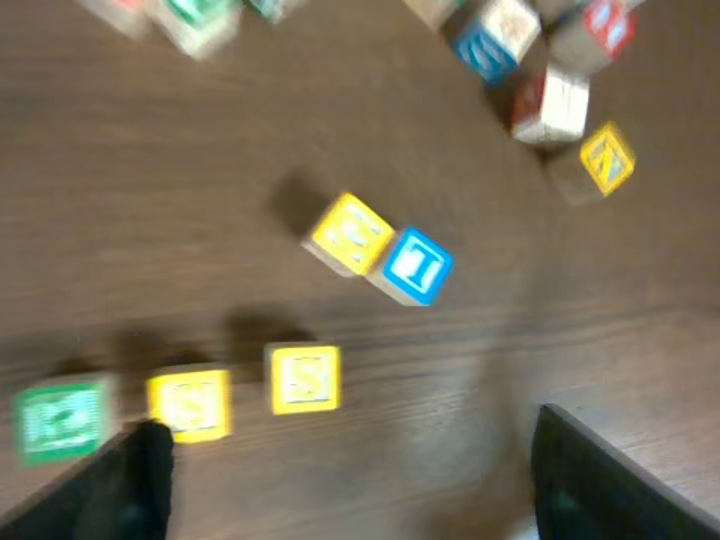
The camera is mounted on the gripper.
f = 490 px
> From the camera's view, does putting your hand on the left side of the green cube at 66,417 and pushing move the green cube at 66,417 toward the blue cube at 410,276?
Yes.
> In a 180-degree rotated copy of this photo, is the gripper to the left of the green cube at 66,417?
Yes.
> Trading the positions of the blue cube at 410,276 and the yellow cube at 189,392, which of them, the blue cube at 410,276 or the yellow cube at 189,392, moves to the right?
The yellow cube.
